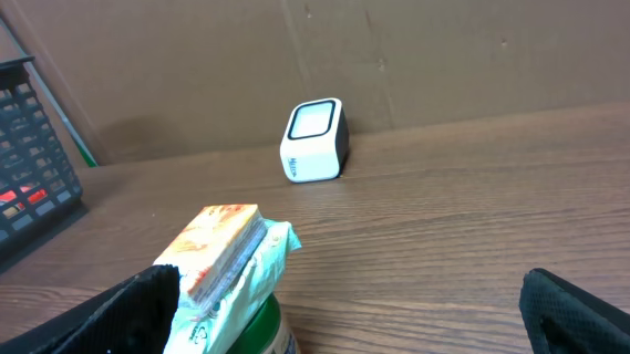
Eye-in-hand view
Q: The green-lidded jar at (267, 337) — how far ahead of the fingertips along the approach axis?
A: It's 89 millimetres.
Q: In image space from the wrist cam, does the gripper go up or down toward the green-lidded jar at (267, 337)?
A: Move the hand down.
Q: What's the horizontal offset of the green-lidded jar at (267, 337) from the tool tip in this view?
A: Just about 55 millimetres left.
